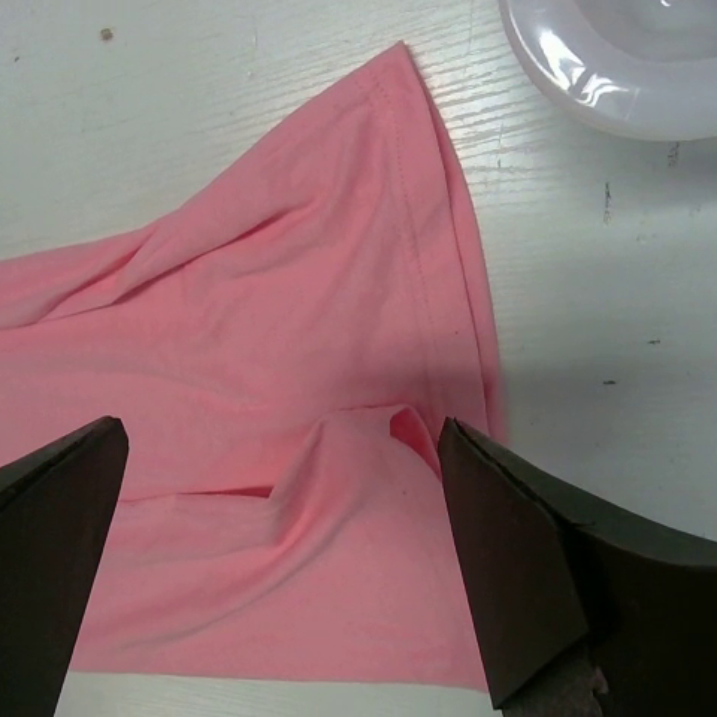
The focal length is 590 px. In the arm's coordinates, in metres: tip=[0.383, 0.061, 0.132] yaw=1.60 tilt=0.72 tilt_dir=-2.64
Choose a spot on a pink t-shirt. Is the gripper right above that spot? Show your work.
Pink t-shirt: pixel (284, 336)
Where the gripper would land: (393, 342)
Gap right in the image ≈ -0.052 m
Gap up in the image ≈ -0.001 m
Image right, in the arm's axes = (cos(yaw), sin(yaw)) = (cos(1.60), sin(1.60)) = (-0.029, 1.000)
Image up, in the arm's axes = (-sin(yaw), cos(yaw)) = (-1.000, -0.029)
Move = gap right * image right + gap up * image up = -0.052 * (-0.029, 1.000) + (-0.001) * (-1.000, -0.029) = (0.003, -0.052) m
Goal = tip + move = (0.383, 0.061) + (0.003, -0.052) = (0.386, 0.009) m
Length of the move = sqrt(0.003^2 + (-0.052)^2) = 0.052 m
Lined up (within 0.02 m)? 0.052 >= 0.02, so no
